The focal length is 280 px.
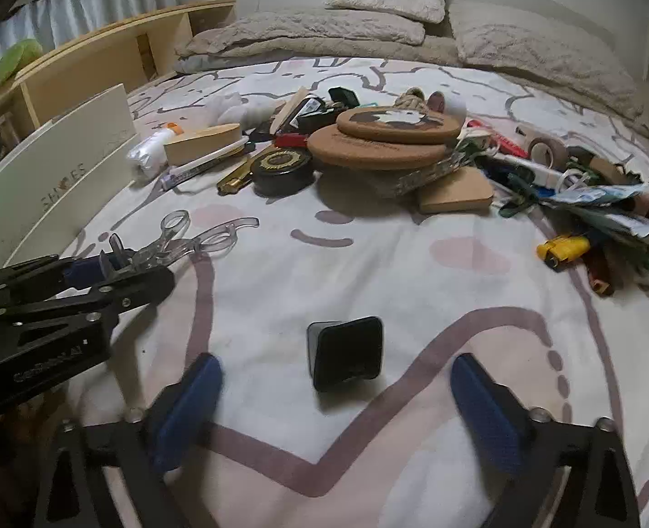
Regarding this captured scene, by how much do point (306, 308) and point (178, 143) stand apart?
0.691 ft

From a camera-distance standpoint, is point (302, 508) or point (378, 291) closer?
point (302, 508)

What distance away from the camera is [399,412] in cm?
9.1

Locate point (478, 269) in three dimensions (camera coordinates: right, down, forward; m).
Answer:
(0.081, 0.002, 0.133)

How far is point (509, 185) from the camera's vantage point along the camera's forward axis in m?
0.172

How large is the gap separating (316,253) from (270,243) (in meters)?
0.030

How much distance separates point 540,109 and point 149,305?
62.9cm

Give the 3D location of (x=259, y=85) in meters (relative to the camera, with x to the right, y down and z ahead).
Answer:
(-0.138, -0.368, 0.485)

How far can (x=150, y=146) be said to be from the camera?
24.2cm

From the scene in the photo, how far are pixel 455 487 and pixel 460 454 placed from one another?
0.013 m

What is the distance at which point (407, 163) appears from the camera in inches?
5.83

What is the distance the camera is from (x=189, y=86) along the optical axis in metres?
0.592

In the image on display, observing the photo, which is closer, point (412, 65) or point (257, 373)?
point (257, 373)

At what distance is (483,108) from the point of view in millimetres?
330

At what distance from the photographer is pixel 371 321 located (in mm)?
91

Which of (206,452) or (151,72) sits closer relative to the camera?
(206,452)

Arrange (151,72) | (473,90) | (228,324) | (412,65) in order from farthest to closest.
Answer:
(151,72) > (412,65) > (473,90) > (228,324)

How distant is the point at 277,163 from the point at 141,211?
0.438ft

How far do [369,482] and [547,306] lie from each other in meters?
0.121

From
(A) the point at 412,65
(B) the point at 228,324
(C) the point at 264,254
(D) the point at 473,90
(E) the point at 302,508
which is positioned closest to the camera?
(E) the point at 302,508

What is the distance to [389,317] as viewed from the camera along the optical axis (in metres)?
0.120

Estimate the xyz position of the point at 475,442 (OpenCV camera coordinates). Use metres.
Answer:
(0.055, 0.066, 0.077)

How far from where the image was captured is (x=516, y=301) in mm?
116
